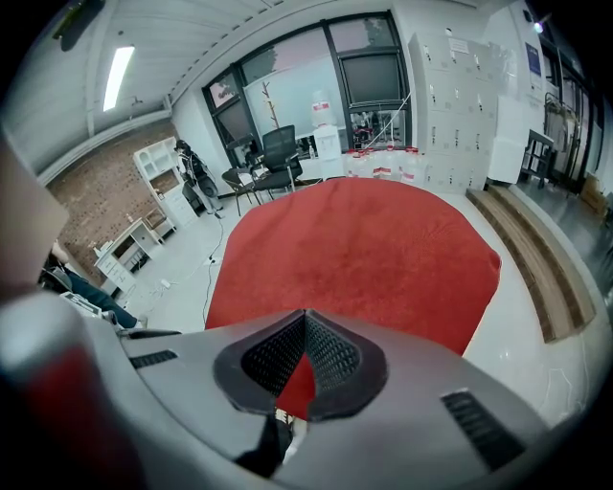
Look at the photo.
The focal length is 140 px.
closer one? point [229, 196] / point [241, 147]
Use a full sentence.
When point [229, 196] and point [241, 147] are compared by distance to the camera, the closer is point [241, 147].
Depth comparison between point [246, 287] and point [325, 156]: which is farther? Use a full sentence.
Between point [246, 287] and point [325, 156], the object deeper in the scene is point [325, 156].
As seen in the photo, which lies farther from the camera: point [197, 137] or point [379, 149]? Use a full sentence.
Given point [197, 137] and point [379, 149], the farther one from the lens is point [197, 137].
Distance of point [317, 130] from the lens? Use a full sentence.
Point [317, 130] appears at a camera distance of 1.49 metres.
